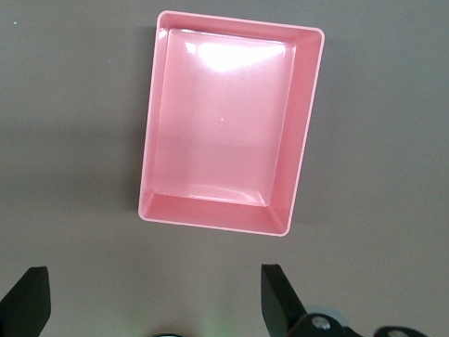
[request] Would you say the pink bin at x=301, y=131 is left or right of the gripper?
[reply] right
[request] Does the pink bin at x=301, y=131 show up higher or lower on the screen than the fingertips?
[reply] higher
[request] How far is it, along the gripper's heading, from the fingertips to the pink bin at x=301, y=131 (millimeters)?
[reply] 390
